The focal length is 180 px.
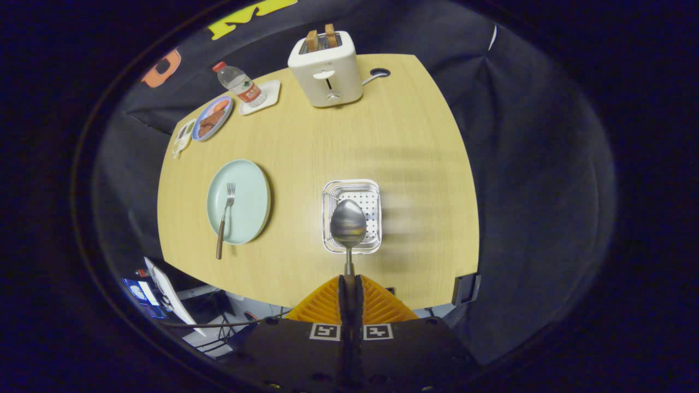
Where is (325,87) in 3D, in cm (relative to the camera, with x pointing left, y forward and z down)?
(5.7, 26.8, -25.1)

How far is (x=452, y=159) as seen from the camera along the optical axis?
31.5 centimetres

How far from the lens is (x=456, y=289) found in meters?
0.253

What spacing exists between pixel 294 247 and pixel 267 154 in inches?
9.65

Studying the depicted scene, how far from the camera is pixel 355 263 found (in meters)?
0.303

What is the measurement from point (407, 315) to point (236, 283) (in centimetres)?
43.8

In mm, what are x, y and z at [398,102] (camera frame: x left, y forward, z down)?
(-104, 345, -265)

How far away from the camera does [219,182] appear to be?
34.1 cm

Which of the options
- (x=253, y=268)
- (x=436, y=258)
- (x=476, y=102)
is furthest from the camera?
(x=476, y=102)

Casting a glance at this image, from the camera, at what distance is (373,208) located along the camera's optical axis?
0.304m

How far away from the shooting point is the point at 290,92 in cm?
38.2

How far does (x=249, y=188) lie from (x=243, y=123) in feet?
0.794

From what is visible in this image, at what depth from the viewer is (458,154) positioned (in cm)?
31.5

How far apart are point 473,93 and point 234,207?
36.38 inches

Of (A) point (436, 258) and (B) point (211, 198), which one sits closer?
(A) point (436, 258)

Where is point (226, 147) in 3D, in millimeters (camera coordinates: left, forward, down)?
(360, 373, -171)

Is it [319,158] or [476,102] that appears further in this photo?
[476,102]

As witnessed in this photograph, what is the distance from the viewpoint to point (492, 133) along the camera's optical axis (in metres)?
0.394

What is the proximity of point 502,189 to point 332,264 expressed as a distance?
0.463 meters

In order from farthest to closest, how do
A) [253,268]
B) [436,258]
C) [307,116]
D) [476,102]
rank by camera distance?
[476,102], [307,116], [253,268], [436,258]

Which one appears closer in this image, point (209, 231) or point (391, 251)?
point (391, 251)

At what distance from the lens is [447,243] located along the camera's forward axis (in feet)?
0.957

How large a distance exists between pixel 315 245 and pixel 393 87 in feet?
1.531
